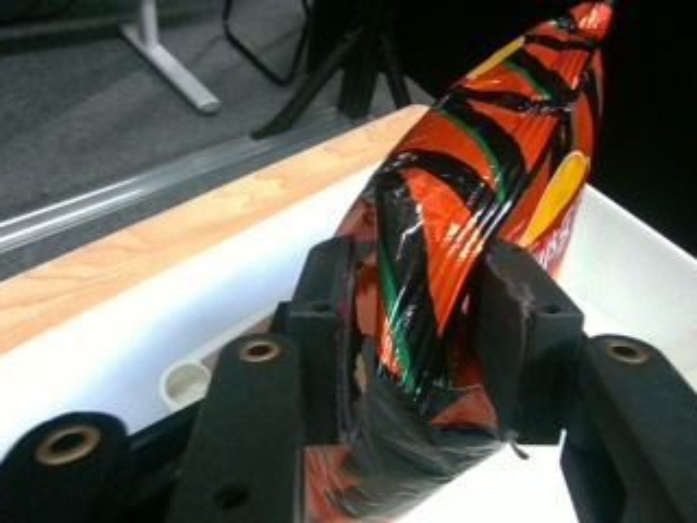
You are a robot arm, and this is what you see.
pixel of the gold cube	Gold cube not found.
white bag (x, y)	No white bag in this image.
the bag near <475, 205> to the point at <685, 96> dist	1.138 meters.
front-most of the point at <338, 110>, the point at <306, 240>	The point at <306, 240>.
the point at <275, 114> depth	1.505 meters.
